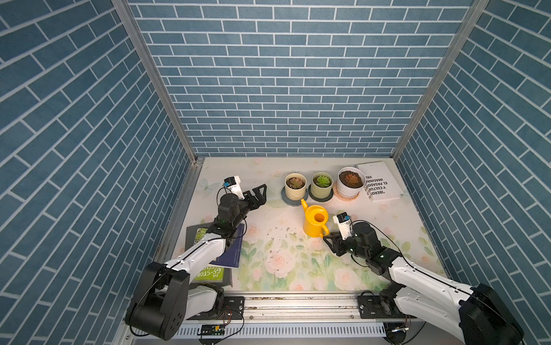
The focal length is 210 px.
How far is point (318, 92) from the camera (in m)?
0.964
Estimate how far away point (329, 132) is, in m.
1.143
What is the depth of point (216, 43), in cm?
81.0
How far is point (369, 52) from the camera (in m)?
0.837
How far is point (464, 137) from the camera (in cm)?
79.1
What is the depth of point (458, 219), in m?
0.812
